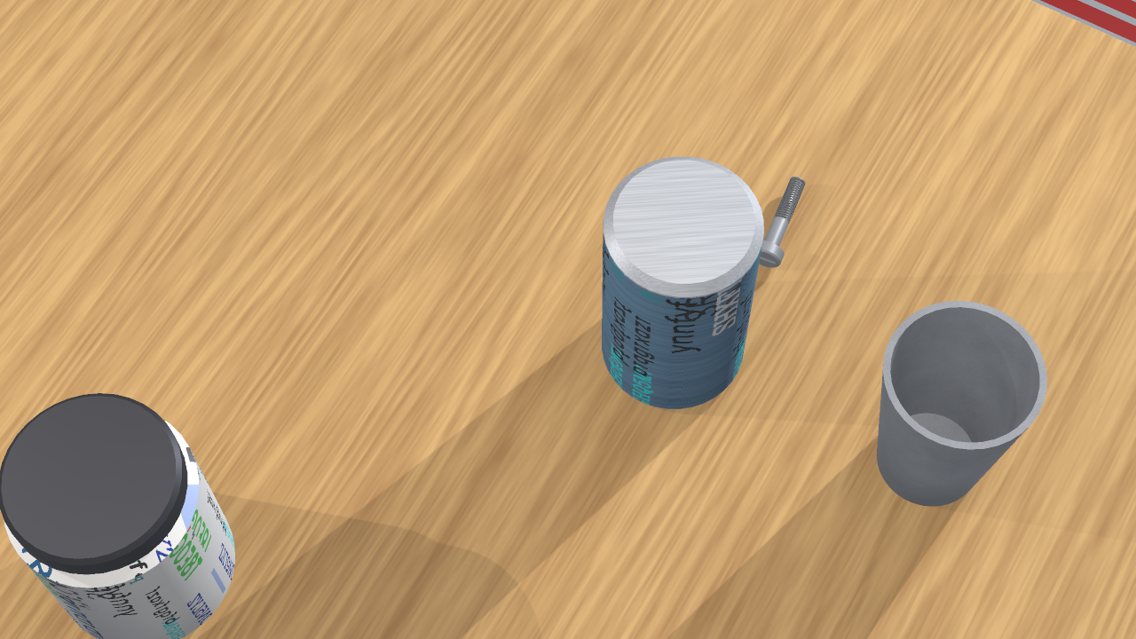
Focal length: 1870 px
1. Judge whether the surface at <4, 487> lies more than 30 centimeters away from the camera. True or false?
true
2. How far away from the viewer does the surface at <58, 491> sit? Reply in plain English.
From the lens, the surface at <58, 491> is about 72.7 centimeters away.
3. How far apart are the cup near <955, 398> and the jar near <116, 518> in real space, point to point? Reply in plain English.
The vector from the cup near <955, 398> to the jar near <116, 518> has a length of 36.8 centimeters.
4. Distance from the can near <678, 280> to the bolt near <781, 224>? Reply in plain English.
A string stretched from the bolt near <781, 224> to the can near <678, 280> would measure 15.1 centimeters.
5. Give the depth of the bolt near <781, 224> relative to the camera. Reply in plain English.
In this image, the depth of the bolt near <781, 224> is roughly 88.9 centimeters.
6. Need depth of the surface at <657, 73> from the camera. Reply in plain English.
The surface at <657, 73> appears at a camera distance of 94.1 centimeters.
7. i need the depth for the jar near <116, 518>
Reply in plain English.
In camera coordinates, the jar near <116, 518> has a depth of 72.2 centimeters.
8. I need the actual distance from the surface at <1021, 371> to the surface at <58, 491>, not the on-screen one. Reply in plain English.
The real-world distance between the surface at <1021, 371> and the surface at <58, 491> is approximately 39.4 centimeters.
